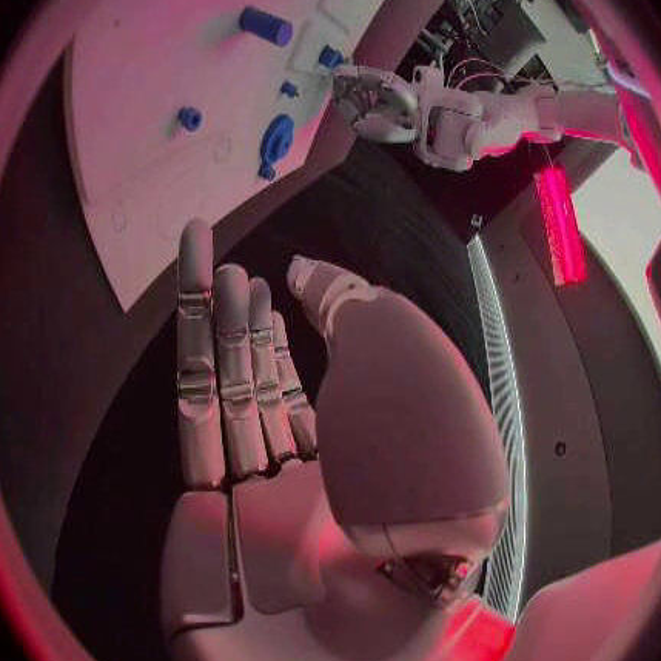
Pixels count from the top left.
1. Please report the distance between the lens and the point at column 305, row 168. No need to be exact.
45 cm
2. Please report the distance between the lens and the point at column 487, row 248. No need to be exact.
236 cm
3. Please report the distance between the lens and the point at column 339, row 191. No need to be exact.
130 cm
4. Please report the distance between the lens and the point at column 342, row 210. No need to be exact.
124 cm
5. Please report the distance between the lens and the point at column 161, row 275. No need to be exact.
20 cm
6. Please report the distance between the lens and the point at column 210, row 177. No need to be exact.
18 cm
